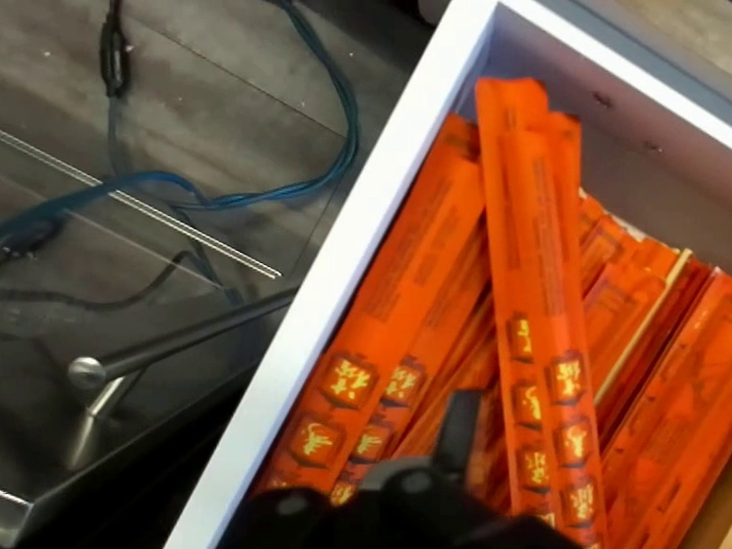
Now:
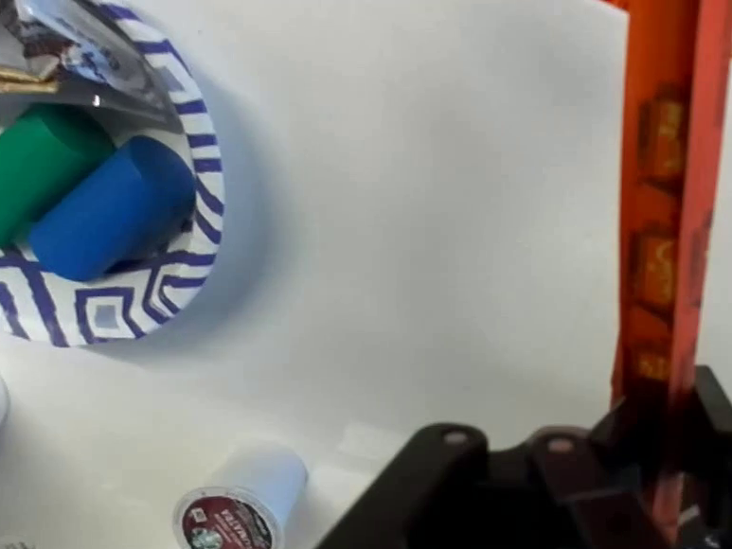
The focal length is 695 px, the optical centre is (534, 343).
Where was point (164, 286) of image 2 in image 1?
out of view
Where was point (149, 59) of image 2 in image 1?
out of view
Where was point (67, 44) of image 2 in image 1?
out of view
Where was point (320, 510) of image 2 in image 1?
out of view
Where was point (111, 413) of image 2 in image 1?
out of view
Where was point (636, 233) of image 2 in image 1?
moved
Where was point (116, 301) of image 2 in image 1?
out of view
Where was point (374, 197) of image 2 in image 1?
out of view
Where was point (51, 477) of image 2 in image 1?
out of view
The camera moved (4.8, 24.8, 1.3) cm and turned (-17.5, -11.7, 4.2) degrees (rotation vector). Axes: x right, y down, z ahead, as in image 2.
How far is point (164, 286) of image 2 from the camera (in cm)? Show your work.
In image 1: out of view, so can't triangulate
Estimated depth ≈ 26.7 cm
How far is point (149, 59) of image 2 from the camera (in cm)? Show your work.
In image 1: out of view, so can't triangulate
Estimated depth ≈ 22.7 cm
